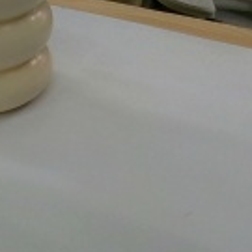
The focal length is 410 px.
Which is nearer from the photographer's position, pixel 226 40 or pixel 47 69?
pixel 47 69

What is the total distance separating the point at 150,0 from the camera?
208.0cm

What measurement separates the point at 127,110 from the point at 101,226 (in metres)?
0.11

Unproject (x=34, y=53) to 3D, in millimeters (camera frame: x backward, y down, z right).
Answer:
(-267, -48, -61)

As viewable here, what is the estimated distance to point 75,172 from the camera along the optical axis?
0.24 m

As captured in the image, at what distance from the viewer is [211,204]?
23.3 centimetres

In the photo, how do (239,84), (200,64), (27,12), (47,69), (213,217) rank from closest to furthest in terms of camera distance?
1. (213,217)
2. (27,12)
3. (47,69)
4. (239,84)
5. (200,64)

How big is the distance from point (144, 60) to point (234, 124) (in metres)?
0.10

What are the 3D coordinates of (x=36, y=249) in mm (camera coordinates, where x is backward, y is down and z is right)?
(-191, 60, -44)

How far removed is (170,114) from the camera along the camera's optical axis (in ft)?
0.98

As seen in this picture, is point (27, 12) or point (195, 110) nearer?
point (27, 12)

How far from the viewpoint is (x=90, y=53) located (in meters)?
0.36

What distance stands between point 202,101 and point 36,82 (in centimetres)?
12.3

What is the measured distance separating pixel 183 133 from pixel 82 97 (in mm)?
78

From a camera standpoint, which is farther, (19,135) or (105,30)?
(105,30)

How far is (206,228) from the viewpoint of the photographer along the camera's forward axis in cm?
21.8

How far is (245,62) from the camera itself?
37.3cm

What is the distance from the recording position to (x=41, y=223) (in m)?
0.20

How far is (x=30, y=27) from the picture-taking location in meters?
0.26

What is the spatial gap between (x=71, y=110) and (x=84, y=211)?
3.72 inches

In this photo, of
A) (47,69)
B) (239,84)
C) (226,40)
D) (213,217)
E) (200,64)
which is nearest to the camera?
(213,217)

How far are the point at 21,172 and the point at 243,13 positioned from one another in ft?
6.50

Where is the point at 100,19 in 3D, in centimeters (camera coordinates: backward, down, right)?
(-42.1, -10.7, -2.8)
